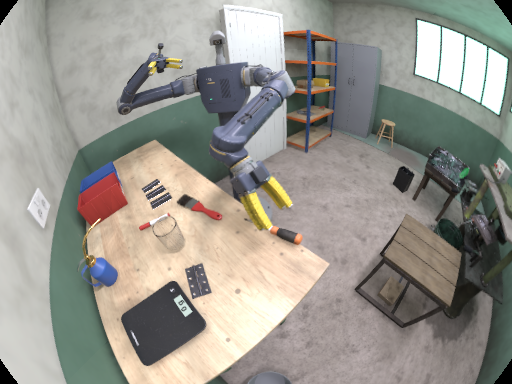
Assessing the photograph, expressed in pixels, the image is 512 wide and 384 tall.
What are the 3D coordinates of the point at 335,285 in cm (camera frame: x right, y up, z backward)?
(61.0, -71.7, -119.7)

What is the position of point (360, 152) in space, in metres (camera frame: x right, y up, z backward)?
(1.732, 0.655, -2.668)

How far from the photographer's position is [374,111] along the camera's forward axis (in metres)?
2.882

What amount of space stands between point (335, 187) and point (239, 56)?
1838 millimetres

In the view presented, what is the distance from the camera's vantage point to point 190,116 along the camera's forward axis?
165.5 centimetres

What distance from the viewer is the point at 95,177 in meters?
0.788

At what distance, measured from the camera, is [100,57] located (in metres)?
0.780

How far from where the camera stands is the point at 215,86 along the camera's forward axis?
0.959 meters

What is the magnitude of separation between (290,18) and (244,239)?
9.683ft

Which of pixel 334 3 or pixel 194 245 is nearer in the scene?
pixel 194 245

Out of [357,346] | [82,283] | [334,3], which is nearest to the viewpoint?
[82,283]

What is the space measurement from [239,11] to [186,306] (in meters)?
2.321

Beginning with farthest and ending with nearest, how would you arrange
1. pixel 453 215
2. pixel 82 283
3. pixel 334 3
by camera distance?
pixel 334 3 → pixel 453 215 → pixel 82 283

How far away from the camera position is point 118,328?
314 millimetres

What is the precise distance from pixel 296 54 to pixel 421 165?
9.261 feet

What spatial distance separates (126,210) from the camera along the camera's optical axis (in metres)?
0.691

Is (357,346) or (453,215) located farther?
(453,215)

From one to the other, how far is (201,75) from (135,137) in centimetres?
87.8

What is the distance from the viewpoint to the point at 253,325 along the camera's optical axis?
354 millimetres

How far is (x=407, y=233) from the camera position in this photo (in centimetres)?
87.8

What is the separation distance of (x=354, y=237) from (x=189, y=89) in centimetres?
179.5

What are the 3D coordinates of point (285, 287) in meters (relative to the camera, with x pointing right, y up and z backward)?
(0.076, -0.245, -0.425)

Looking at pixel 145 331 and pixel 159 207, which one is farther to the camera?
pixel 159 207
